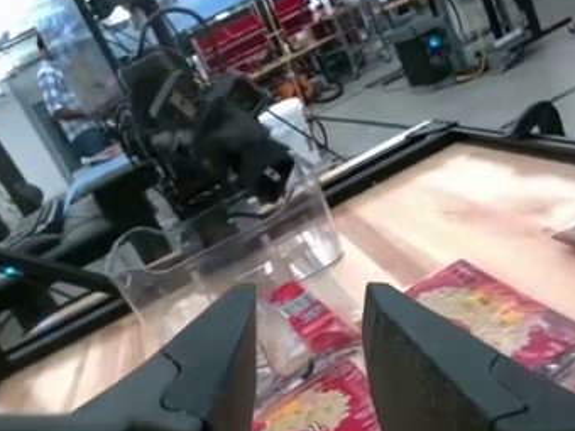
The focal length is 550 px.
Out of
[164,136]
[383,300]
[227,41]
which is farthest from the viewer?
[227,41]

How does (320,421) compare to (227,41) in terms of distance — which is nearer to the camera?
(320,421)

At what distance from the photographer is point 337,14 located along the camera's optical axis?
14.349 feet

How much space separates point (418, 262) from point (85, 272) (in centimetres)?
42.8

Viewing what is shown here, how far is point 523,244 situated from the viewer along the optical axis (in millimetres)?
469

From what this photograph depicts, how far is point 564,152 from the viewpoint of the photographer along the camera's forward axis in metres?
0.585

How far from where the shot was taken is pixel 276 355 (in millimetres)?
452

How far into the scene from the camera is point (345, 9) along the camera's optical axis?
14.375 feet

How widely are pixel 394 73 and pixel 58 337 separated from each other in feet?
14.328

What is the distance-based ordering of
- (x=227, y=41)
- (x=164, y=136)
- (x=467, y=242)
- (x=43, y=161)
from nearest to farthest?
(x=467, y=242)
(x=164, y=136)
(x=43, y=161)
(x=227, y=41)

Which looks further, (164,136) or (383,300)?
(164,136)

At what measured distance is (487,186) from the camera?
59.8cm

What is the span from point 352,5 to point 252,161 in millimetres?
4177

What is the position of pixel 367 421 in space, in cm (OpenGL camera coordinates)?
(4.7, -12.3, -33.0)

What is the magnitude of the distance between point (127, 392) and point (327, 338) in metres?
0.395

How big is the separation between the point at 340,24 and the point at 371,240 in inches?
163.27

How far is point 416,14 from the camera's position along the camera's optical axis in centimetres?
407.1

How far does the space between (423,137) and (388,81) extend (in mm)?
3997

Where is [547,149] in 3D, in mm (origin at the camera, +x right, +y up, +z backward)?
(278, 71, -605)

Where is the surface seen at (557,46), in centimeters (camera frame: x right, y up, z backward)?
(175.1, 110.2, -365.8)

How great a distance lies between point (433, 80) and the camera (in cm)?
395.3

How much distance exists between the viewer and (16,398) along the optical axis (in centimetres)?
59.6

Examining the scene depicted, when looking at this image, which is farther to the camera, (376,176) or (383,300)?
(376,176)
